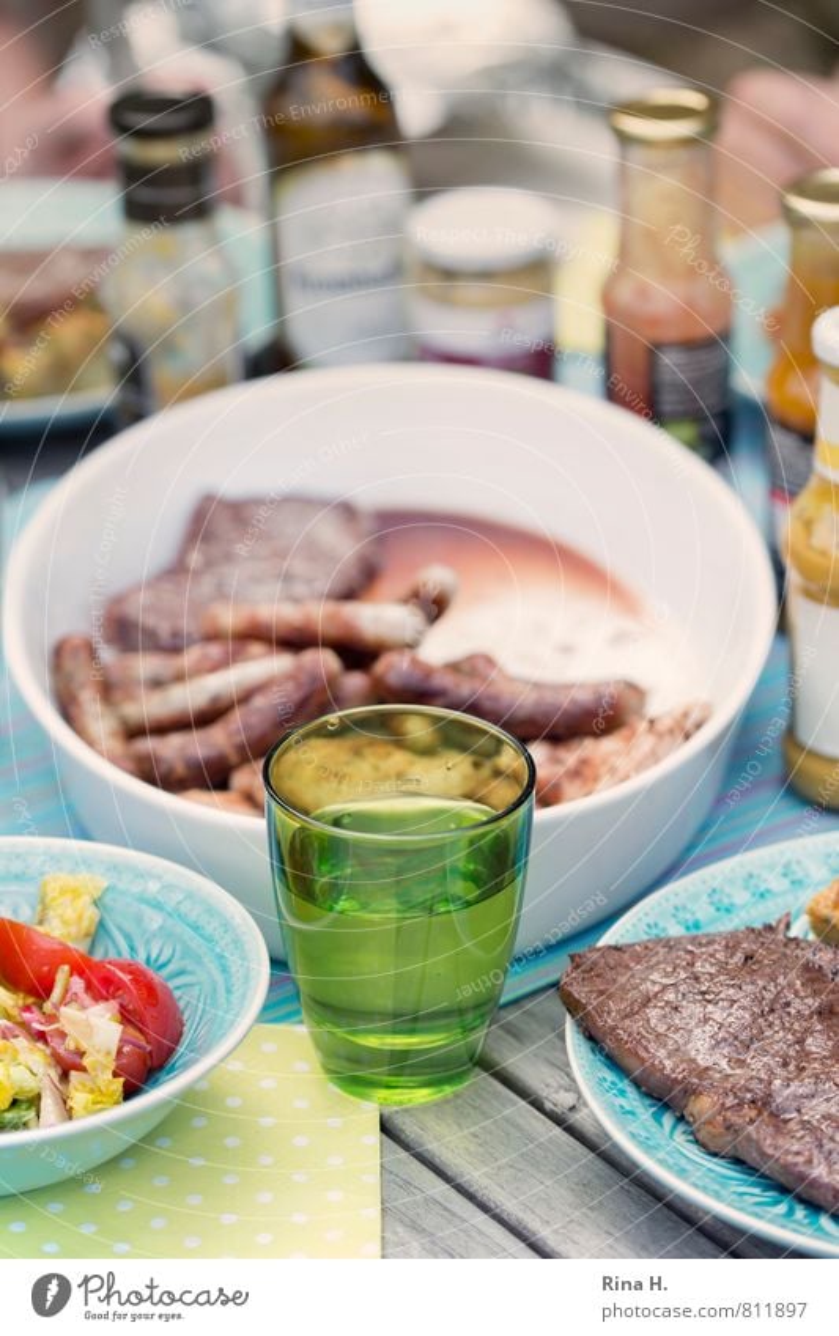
I need to know which is nearer the camera, the pickle jar located at (484, 279) or point (757, 623). Point (757, 623)
Point (701, 217) is how far from the camera, in meters? 1.31 m
I need to know if the dark bottle located at (170, 258) is closer than 1.1 m to the camera. (Y/N) N
Guess how far the glass bottle located at (669, 274) is from the lens. I need it in meters. 1.31 m
what is distance of point (465, 562) to the camera
I need it in meters. 1.30 m
Taking depth into account, what's the distance between the pickle jar located at (484, 279) and the dark bottle located at (170, 258), in meters? 0.16 m
